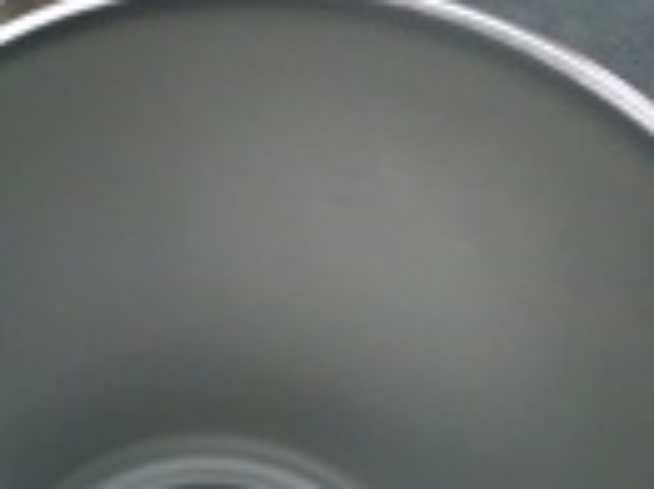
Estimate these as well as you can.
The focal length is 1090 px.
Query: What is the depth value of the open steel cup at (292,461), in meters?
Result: About 0.120m.
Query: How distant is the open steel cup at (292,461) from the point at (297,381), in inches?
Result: About 0.4in.
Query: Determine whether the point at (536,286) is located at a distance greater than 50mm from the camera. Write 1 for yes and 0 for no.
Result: 1
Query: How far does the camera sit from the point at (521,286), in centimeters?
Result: About 10.3cm.
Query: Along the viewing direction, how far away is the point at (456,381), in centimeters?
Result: About 10.8cm.
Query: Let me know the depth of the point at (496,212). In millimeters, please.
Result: About 102mm.
